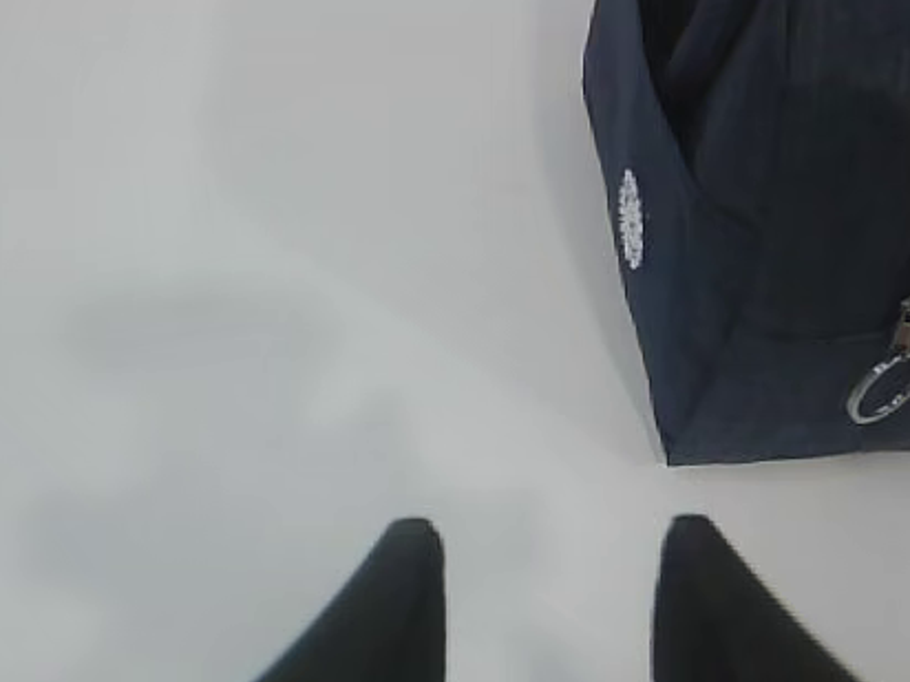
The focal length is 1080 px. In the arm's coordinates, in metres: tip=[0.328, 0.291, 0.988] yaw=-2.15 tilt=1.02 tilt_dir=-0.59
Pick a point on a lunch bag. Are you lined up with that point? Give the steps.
Lunch bag: at (862, 102)
Going straight down, the gripper lands: below the image
Gap right in the image ≈ 0.079 m
Gap up in the image ≈ 0.155 m
Image right, in the arm's axes = (cos(yaw), sin(yaw)) = (cos(-2.15), sin(-2.15)) = (-0.547, -0.837)
Image up, in the arm's axes = (-sin(yaw), cos(yaw)) = (0.837, -0.547)
Move = gap right × image right + gap up × image up = 0.079 × (-0.547, -0.837) + 0.155 × (0.837, -0.547) = (0.087, -0.151) m
New position = tip + move = (0.328, 0.291) + (0.087, -0.151) = (0.415, 0.140) m
Length of the move = √(0.087² + (-0.151)²) = 0.174 m
Lined up (within 0.02 m)? 0.174 ≥ 0.02, so no
